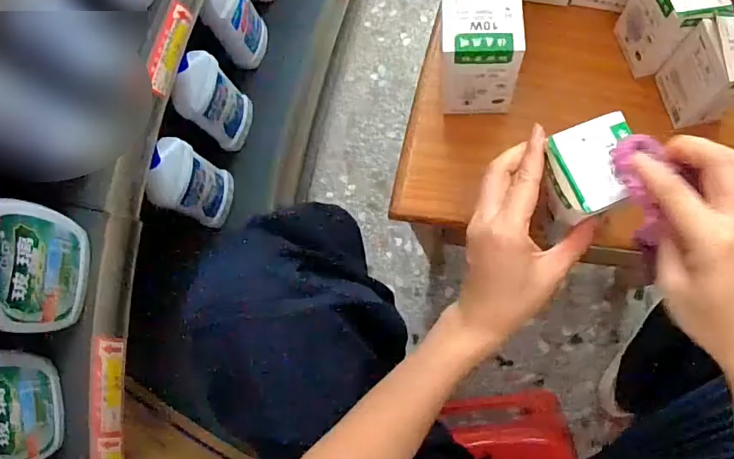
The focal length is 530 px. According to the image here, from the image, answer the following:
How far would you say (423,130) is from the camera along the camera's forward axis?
1.564ft

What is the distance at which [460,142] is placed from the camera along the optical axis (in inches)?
19.08

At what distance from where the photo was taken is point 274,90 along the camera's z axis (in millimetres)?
832

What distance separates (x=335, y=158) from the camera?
3.064ft

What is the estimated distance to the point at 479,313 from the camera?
35.6 centimetres

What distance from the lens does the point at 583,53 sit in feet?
1.557
